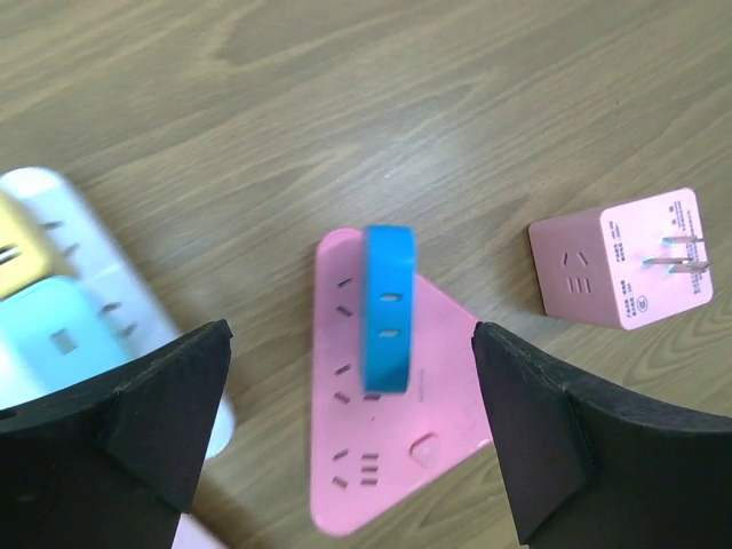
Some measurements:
What is the distance between the camera and the spot at pixel (243, 109)? Tell me briefly.
Its depth is about 0.232 m.
I want to know how far the spot at pixel (709, 316) is from the camera. Tell me briefly.
That's 0.295 m.
Give me the direct distance from the spot at pixel (262, 134) to the spot at pixel (243, 109). Tell me briefly.
That's roughly 0.016 m.
dist the spot at pixel (512, 410) to the spot at pixel (709, 316)? Tell me briefly.
Best guess: 0.265 m.
Identify the one closer to the camera: the spot at pixel (660, 374) or the spot at pixel (265, 531). Tell me briefly.
The spot at pixel (265, 531) is the nearer one.
Looking at this photo, what's the depth of the spot at pixel (335, 388)? Tell me briefly.
The camera is 0.213 m from the spot at pixel (335, 388).
